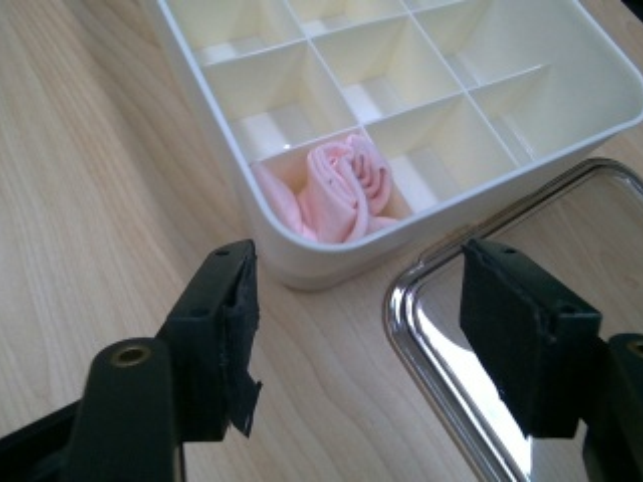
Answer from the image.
Measured from the camera, the tray @ (x=539, y=61) is 25.6 cm away.
Of the spot at pixel (x=272, y=135) and the spot at pixel (x=89, y=280), the one with the larger depth is the spot at pixel (x=272, y=135).
Checking the spot at pixel (x=250, y=115) against the spot at pixel (x=185, y=326), the farther from the camera turns out to be the spot at pixel (x=250, y=115).
The spot at pixel (x=376, y=438) sits 20.2 cm from the camera.
In this image, the depth of the spot at pixel (x=242, y=229) is roughly 23.0 cm.
As the crow flies, the tray @ (x=539, y=61) to the spot at pixel (x=376, y=438) is 23.0 cm.
